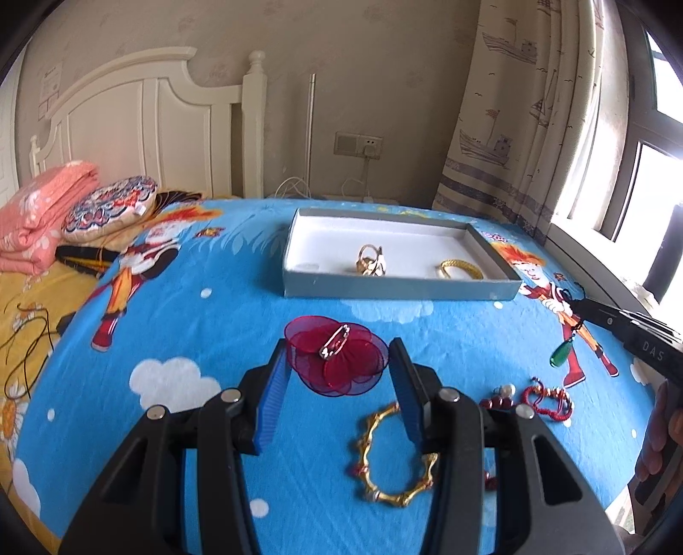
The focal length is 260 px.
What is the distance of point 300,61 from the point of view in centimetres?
68.5

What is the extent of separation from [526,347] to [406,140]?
2.962ft

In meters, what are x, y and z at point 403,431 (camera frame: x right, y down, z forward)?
(0.045, 0.108, 0.164)

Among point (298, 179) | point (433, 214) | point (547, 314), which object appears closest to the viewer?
point (547, 314)

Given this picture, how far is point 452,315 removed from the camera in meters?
0.27

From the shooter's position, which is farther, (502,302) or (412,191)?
(412,191)

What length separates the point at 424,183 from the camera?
39.11 inches

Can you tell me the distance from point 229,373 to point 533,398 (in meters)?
0.28

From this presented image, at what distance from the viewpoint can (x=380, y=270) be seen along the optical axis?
0.30m

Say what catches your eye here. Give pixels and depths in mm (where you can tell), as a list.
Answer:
- gold ring ornament (370, 261)
- open grey box (401, 293): 275 mm
- gold bamboo-link bracelet (395, 459)
- red flower brooch (337, 361): 113 mm
- bed (221, 325): 229 mm
- red braided cord bracelet (548, 399)

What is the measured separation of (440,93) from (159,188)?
118.5 cm

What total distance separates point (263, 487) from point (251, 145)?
37.40 inches

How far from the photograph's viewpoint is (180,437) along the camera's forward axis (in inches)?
2.39

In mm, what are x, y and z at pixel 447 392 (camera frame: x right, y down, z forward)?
(35, 36, 76)

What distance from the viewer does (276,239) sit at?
0.36 m

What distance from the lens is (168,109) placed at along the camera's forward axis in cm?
67.8

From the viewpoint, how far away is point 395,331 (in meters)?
0.24

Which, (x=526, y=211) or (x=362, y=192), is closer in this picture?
(x=526, y=211)
